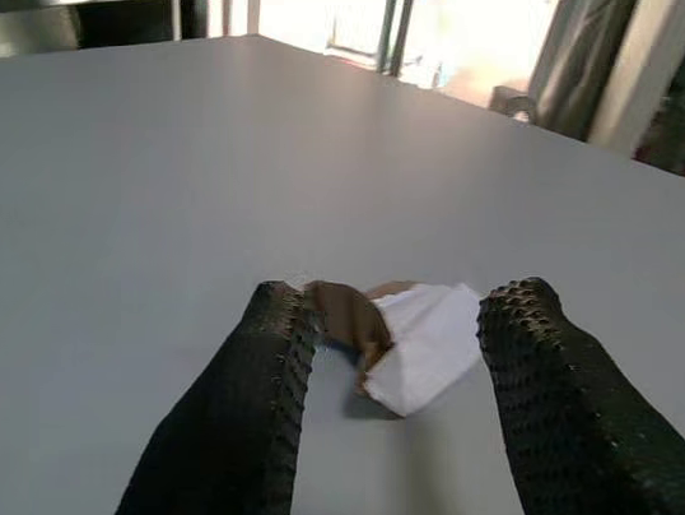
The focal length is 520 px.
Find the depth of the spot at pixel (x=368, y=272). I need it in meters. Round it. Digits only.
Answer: 0.25
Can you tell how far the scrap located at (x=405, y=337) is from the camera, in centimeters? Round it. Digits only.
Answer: 19
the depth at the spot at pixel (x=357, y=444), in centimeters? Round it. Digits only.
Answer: 16
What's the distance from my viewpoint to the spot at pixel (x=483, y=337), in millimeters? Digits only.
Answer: 103
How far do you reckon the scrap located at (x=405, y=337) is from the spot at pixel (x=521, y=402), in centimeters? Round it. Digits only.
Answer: 11
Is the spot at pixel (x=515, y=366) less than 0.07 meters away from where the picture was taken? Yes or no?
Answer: no
